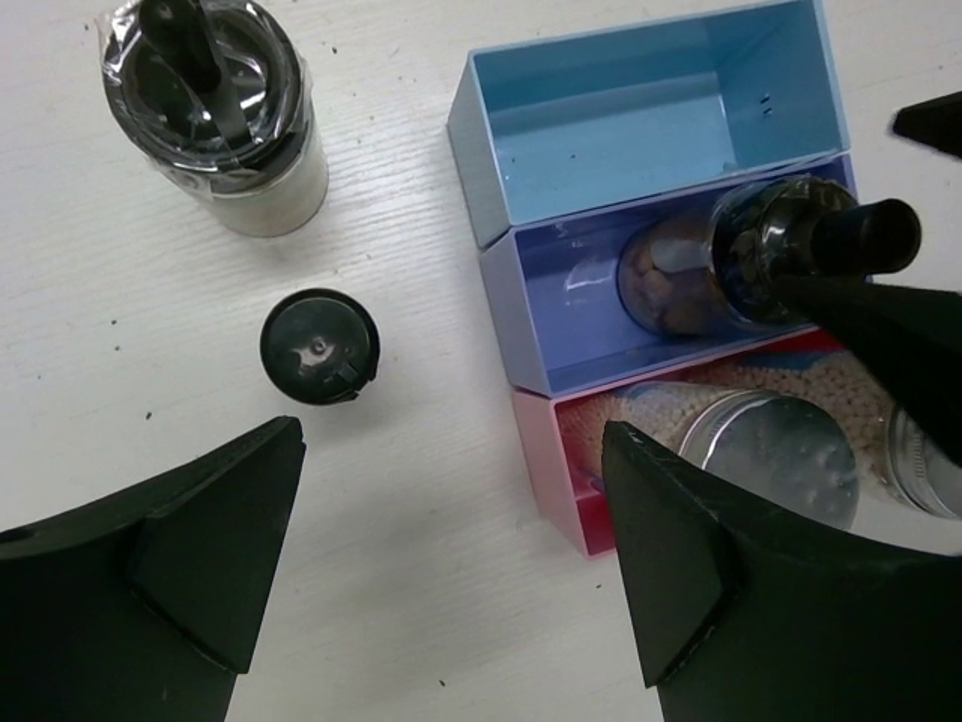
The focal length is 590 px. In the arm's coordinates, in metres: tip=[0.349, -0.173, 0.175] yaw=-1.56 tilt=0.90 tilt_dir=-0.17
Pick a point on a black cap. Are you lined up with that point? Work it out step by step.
Black cap: at (319, 337)
Spot straight below the gripper: (396, 396)
Error right in the picture: about -0.035 m
Error up in the picture: about 0.026 m
Picture right, in the arm's axes = (cos(yaw), sin(yaw)) = (cos(-1.56), sin(-1.56)) = (0.011, -1.000)
Picture up, in the arm's axes = (-sin(yaw), cos(yaw)) = (1.000, 0.011)
Move = error right * picture right + error up * picture up = -0.035 * (0.011, -1.000) + 0.026 * (1.000, 0.011) = (0.026, 0.035) m
Goal = tip + move = (0.349, -0.173) + (0.026, 0.035) = (0.375, -0.138) m
Length of the move = sqrt(0.026^2 + 0.035^2) = 0.044 m
Lined up (within 0.02 m)? 0.044 >= 0.02, so no
